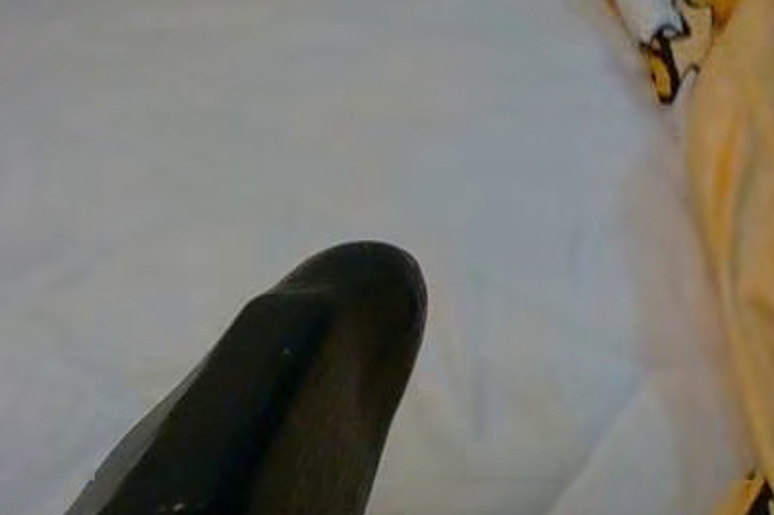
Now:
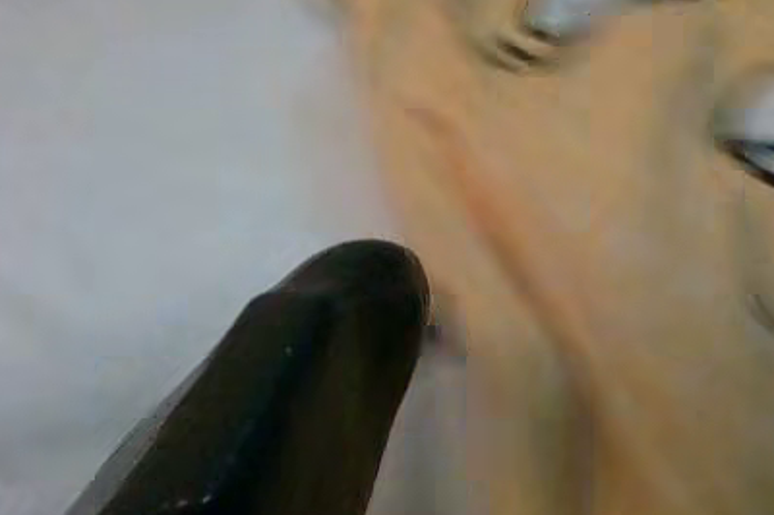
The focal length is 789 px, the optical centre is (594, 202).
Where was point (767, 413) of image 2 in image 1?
out of view
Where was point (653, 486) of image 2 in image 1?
out of view
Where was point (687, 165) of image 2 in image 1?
out of view
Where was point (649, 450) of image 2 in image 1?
out of view
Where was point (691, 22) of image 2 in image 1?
out of view
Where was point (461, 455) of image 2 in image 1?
out of view
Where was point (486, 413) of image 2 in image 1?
out of view
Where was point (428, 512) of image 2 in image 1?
out of view
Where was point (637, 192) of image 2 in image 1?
out of view
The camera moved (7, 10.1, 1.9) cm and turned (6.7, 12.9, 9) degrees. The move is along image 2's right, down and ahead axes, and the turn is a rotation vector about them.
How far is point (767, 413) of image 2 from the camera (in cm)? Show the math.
In image 1: out of view, so can't triangulate
Depth by eye: about 25.3 cm
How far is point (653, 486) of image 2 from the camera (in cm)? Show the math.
In image 1: out of view, so can't triangulate
Depth by eye: about 23.1 cm
